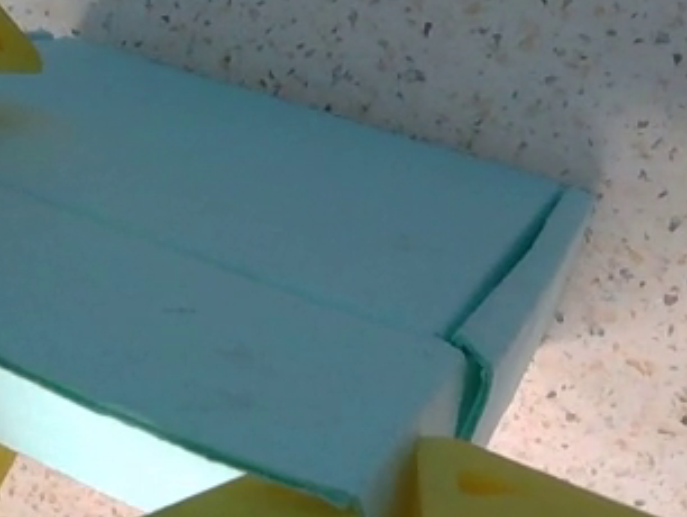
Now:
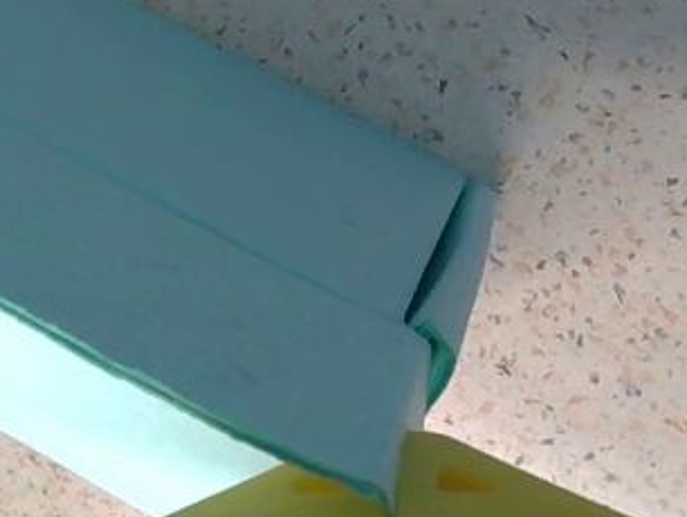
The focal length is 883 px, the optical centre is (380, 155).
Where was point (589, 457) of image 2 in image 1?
[551, 395]
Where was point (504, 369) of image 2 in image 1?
hidden
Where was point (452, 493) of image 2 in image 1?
on the gripper
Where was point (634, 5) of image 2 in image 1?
out of view
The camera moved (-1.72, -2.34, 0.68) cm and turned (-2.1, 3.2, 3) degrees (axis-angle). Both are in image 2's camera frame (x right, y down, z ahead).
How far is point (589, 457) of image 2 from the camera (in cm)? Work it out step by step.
Match in image 1: (551, 395)
Lens distortion: small
Corrected for the turn = (551, 395) rotated by (2.1, -3.2, -3) degrees = (510, 351)
Shift in y = 351 - 457 = -106 px
Pixels from centre = 351 - 155 = 196 px
Depth = (focal length · move down - pixels from centre · move ahead) / shift = (883 · (-2.34) - 196 · 0.68) / (-106) = (-2066.22 - 133.28) / (-106) = -2199.5 / (-106) = 20.8 cm
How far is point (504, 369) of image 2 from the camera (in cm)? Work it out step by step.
Match in image 1: hidden, so can't triangulate
Estimated depth ≈ 20.9 cm
